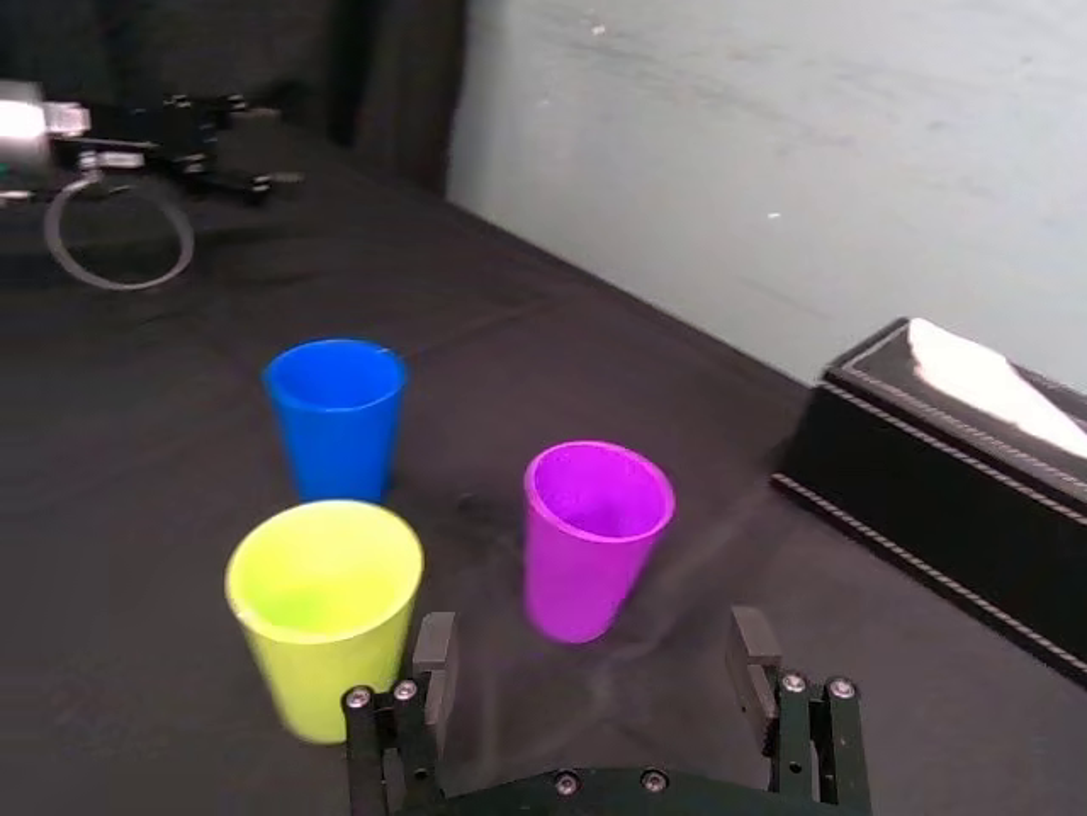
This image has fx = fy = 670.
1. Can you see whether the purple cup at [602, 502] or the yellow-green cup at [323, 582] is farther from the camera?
purple cup
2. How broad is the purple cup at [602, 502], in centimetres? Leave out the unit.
6
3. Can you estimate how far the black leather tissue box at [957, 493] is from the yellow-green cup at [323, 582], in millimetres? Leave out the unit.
323
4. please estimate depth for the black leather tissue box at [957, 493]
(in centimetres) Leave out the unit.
36
